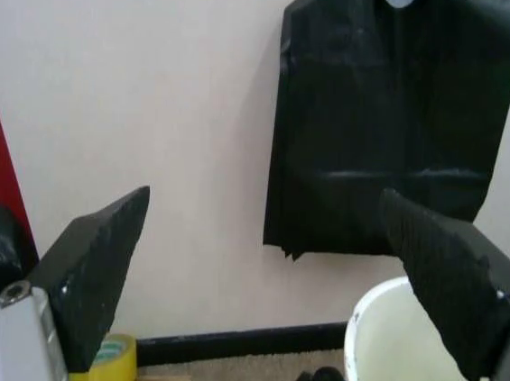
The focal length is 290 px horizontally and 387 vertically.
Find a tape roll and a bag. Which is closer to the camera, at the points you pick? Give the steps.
Tape roll: at (106, 368), depth ≈ 49.9 cm
Bag: at (396, 132), depth ≈ 43.3 cm
Compare the depths: 43.3 < 49.9
Answer: bag
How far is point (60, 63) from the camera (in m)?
0.441
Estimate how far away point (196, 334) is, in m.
0.619
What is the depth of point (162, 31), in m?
0.434
